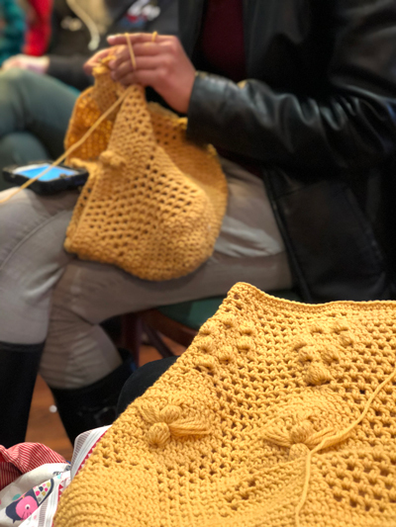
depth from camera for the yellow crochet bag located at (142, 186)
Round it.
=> Maybe 113 centimeters.
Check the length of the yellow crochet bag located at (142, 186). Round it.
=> Somewhere around 35 centimeters.
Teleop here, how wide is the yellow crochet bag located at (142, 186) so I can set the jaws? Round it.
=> roughly 24 centimeters
